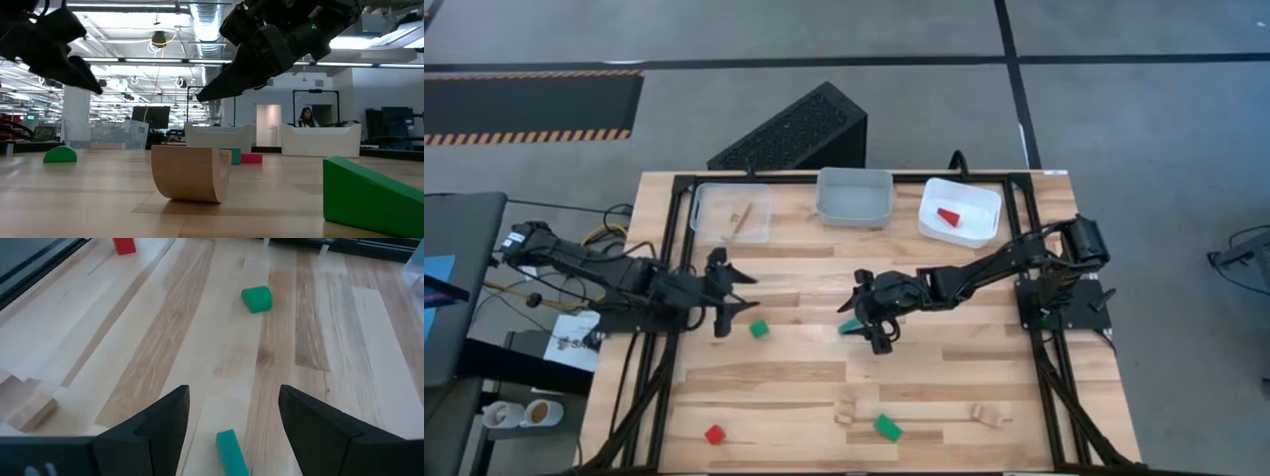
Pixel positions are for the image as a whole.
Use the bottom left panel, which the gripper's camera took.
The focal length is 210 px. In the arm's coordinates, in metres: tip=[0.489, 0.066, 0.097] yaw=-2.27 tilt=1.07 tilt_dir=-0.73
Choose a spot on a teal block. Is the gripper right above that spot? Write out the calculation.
Teal block: pixel (230, 449)
Where the gripper would land: (223, 442)
Error right in the picture ≈ 0.005 m
Error up in the picture ≈ -0.005 m
Picture right, in the arm's axes = (cos(yaw), sin(yaw)) = (cos(-2.27), sin(-2.27)) = (-0.644, -0.765)
Picture up, in the arm's axes = (-sin(yaw), cos(yaw)) = (0.765, -0.644)
Move = error right * picture right + error up * picture up = 0.005 * (-0.644, -0.765) + (-0.005) * (0.765, -0.644) = (-0.007, -0.001) m
New position = tip + move = (0.489, 0.066) + (-0.007, -0.001) = (0.482, 0.065) m
Distance to move = sqrt((-0.007)^2 + (-0.001)^2) = 0.007 m
Lined up (within 0.02 m)? 0.007 < 0.02, so yes
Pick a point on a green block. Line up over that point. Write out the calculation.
Green block: pixel (256, 297)
Where the gripper would land: (223, 442)
Error right in the picture ≈ 0.048 m
Error up in the picture ≈ 0.189 m
Picture right, in the arm's axes = (cos(yaw), sin(yaw)) = (cos(-2.27), sin(-2.27)) = (-0.644, -0.765)
Picture up, in the arm's axes = (-sin(yaw), cos(yaw)) = (0.765, -0.644)
Move = error right * picture right + error up * picture up = 0.048 * (-0.644, -0.765) + 0.189 * (0.765, -0.644) = (0.114, -0.158) m
New position = tip + move = (0.489, 0.066) + (0.114, -0.158) = (0.603, -0.092) m
Distance to move = sqrt(0.114^2 + (-0.158)^2) = 0.195 m
Lined up before moving (within 0.02 m)? 0.195 >= 0.02, so no
